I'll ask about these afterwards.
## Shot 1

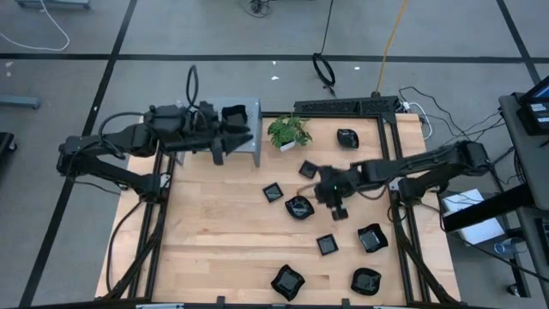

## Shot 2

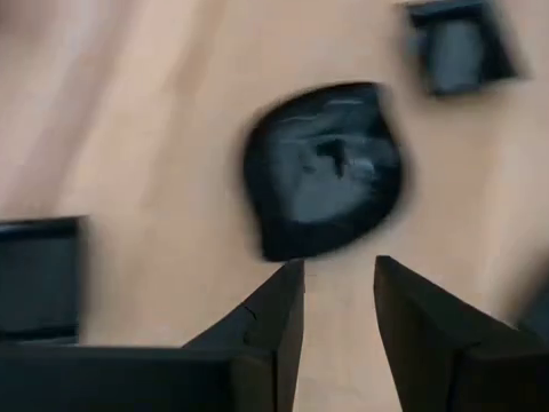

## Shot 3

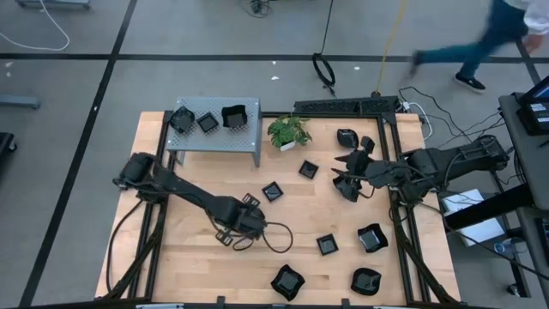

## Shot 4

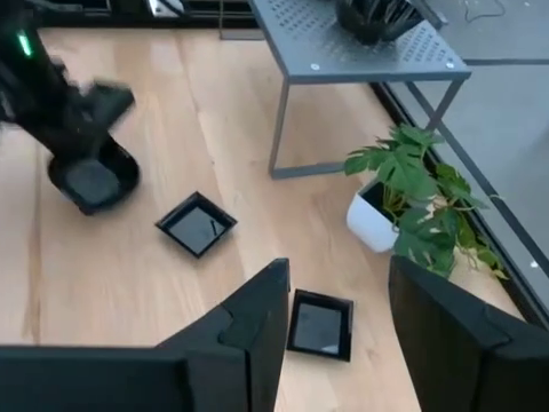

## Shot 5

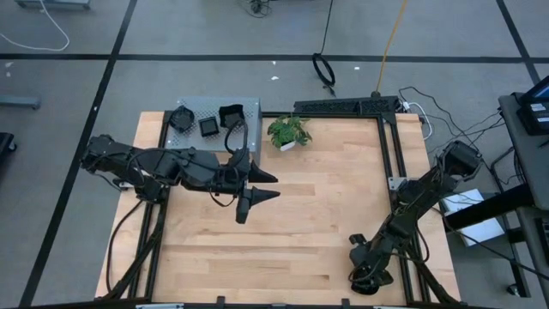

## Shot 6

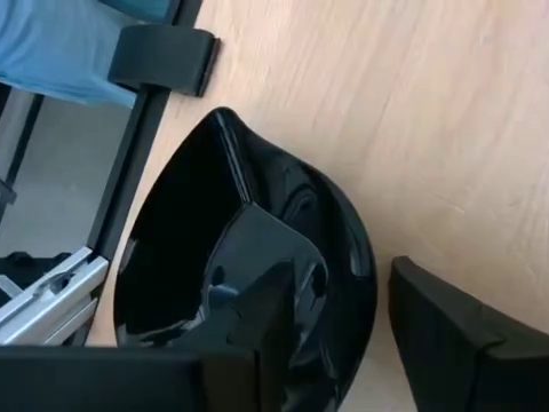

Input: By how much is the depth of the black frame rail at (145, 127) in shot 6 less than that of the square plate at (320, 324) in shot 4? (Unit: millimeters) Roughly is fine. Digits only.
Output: 211
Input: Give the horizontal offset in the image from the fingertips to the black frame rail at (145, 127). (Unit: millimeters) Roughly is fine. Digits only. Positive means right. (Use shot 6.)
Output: -78
